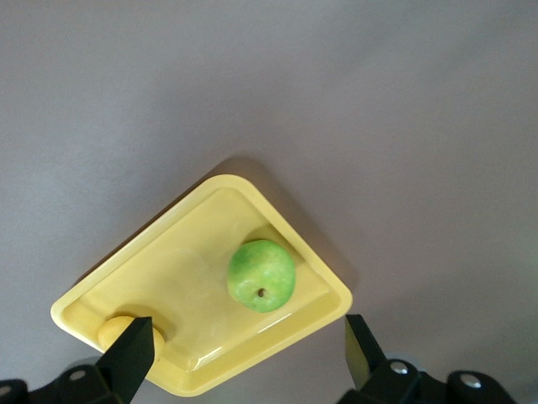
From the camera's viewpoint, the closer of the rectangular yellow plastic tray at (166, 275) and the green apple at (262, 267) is the green apple.
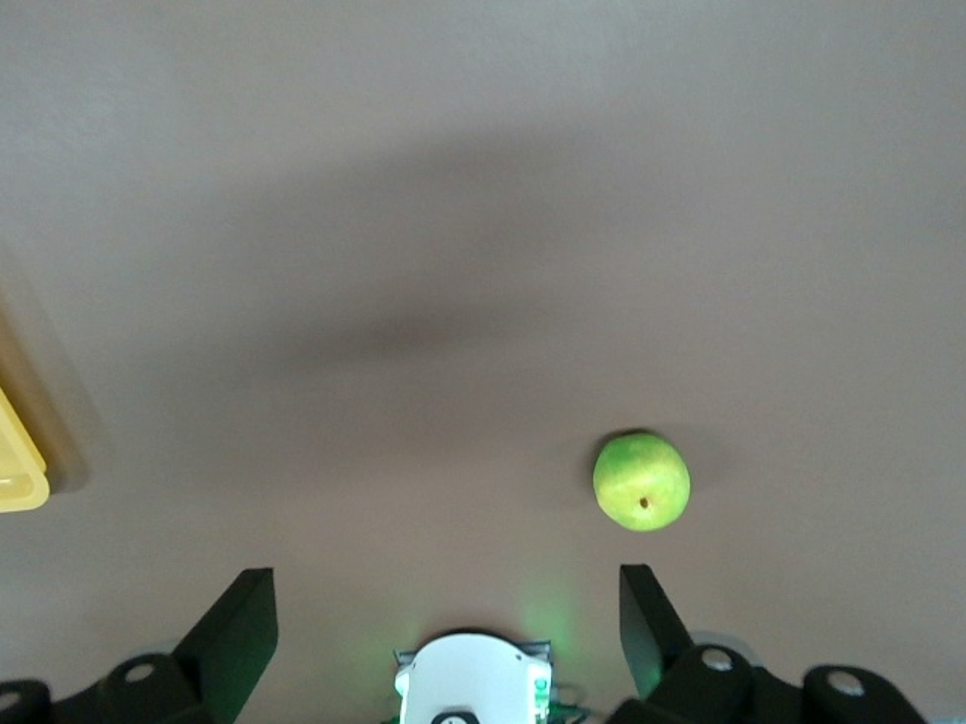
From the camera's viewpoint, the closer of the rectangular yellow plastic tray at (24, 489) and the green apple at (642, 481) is the green apple.
